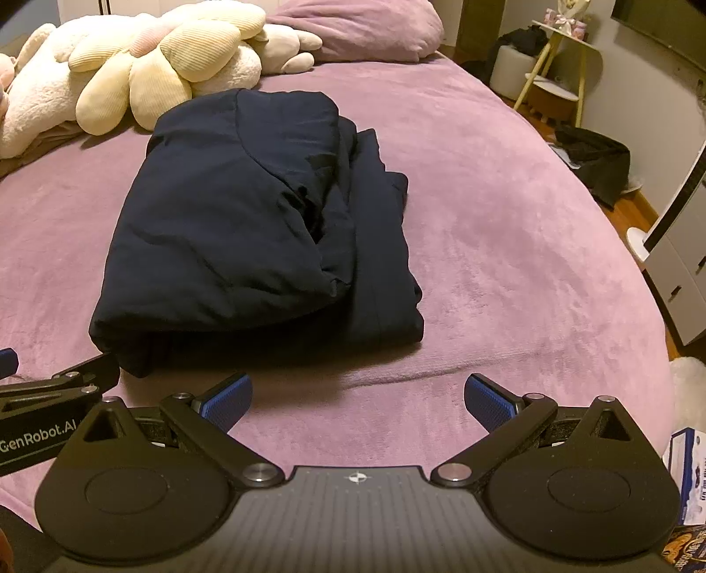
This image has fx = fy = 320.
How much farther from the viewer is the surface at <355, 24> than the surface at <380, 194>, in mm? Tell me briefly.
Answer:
Around 360 millimeters deeper.
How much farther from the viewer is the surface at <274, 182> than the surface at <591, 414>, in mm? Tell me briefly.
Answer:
Around 150 millimeters deeper.
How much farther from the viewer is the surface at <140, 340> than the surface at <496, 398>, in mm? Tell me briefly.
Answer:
Around 102 millimeters deeper.
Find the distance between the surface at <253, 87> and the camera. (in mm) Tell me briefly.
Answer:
628 millimeters from the camera.
